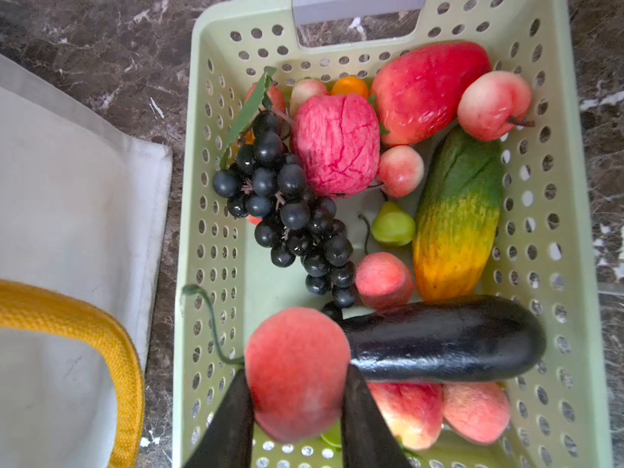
is the peach at pixel (295, 356) nearer to camera compared to the point at (218, 332)
Write 1 for yes and 0 for no.

1

The green basket at pixel (556, 182) is how far from the camera? I need it in inches. Tell me briefly.

The green basket at pixel (556, 182) sits 5.8 inches from the camera.

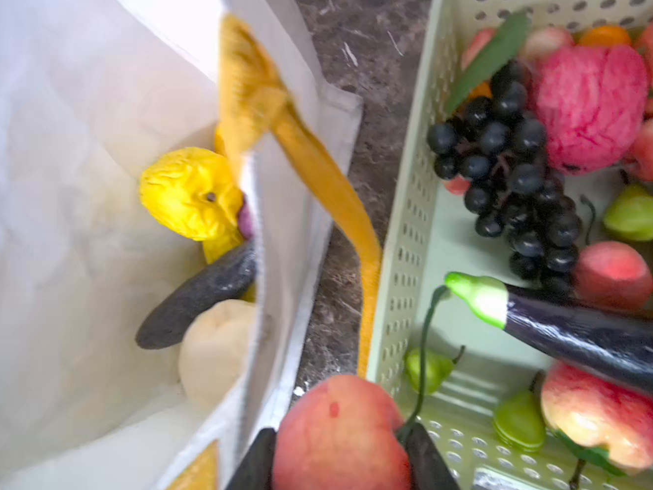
is the point at (71, 222) nearer to camera compared to the point at (493, 129)
Write 1 for yes and 0 for no.

0

The point at (521, 109) is how far from the camera? I need it in inches. Tell me briefly.

The point at (521, 109) sits 7.0 inches from the camera.

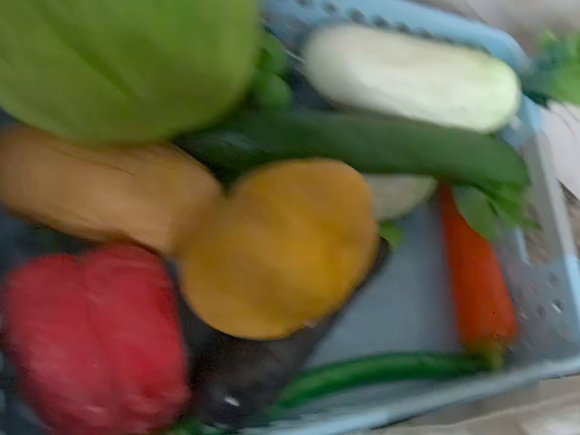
is the point at (494, 46) nearer to camera compared to the point at (34, 346)
Write 1 for yes and 0 for no.

0

The point at (169, 223) is how far from the camera? I need it in inches. Tell me briefly.

The point at (169, 223) sits 9.7 inches from the camera.

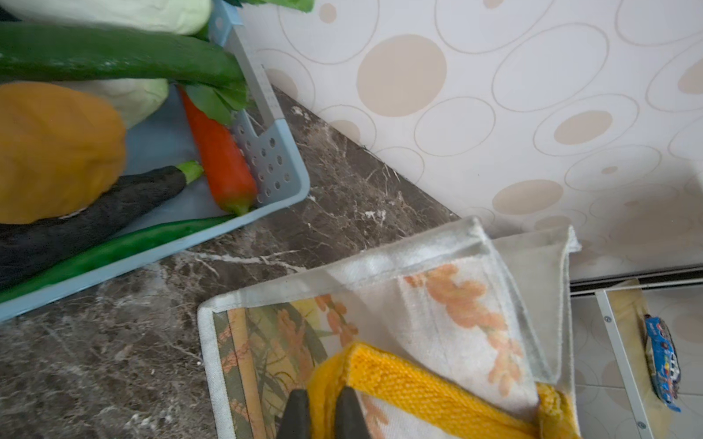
is the point at (638, 398) nearer to camera compared to the grocery bag at pixel (441, 293)
Write 1 for yes and 0 for no.

0

The yellow-orange handle at pixel (428, 398) is how far from the camera? I need it in inches. Tell me briefly.

The yellow-orange handle at pixel (428, 398) sits 4.0 inches from the camera.

